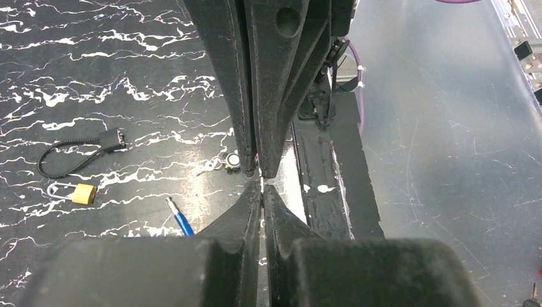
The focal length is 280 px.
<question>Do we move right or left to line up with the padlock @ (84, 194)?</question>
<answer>Left</answer>
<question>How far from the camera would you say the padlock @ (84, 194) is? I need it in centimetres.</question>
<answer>Approx. 42.7 centimeters</answer>
